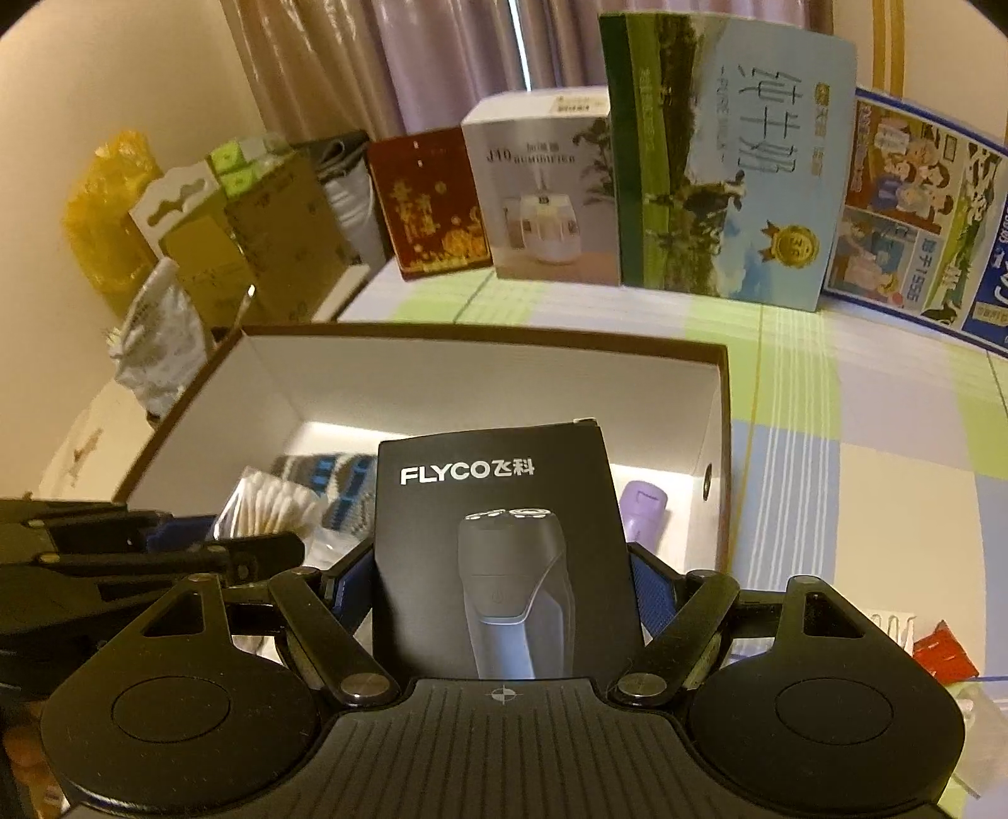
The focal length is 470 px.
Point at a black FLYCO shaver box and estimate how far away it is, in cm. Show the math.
Pixel: (502, 555)
Edges: (375, 555), (627, 555)
Span in pixels = 627 - 375 = 252 px
Physical span ≈ 6.7 cm
Distance = focal length * physical span / span in pixels = 470 * 6.7 / 252 = 12.5 cm
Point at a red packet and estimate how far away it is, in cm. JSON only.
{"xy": [421, 174], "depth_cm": 41.0}
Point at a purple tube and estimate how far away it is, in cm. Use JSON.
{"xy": [642, 501], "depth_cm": 26.9}
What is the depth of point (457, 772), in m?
0.042
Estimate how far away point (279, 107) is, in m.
1.187
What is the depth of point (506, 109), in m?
0.346
